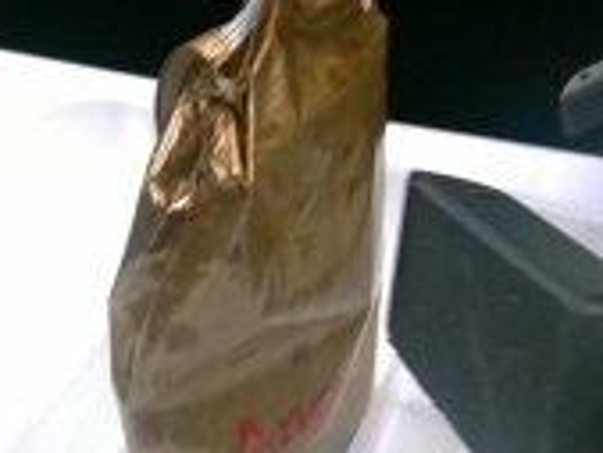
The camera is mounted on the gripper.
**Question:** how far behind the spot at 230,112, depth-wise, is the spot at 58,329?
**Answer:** 185 millimeters

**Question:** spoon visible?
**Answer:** nope

